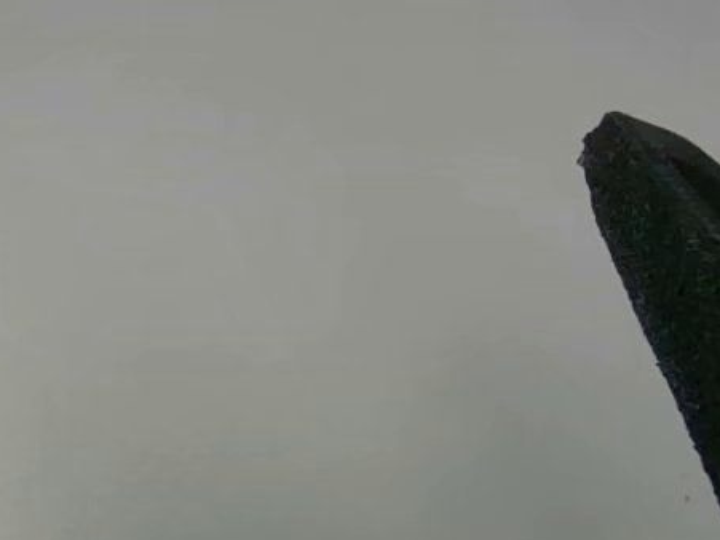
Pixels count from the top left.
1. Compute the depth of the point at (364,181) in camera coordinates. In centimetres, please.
Looks like 32.6 cm.
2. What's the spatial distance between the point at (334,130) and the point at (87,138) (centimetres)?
Looks like 8.1 cm.
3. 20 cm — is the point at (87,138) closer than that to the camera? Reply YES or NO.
NO
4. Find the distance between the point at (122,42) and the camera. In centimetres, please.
About 36.5 cm from the camera.
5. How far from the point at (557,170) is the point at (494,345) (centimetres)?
The distance is about 7.8 cm.
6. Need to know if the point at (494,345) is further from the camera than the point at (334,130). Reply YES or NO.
NO
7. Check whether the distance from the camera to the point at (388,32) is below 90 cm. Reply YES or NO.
YES
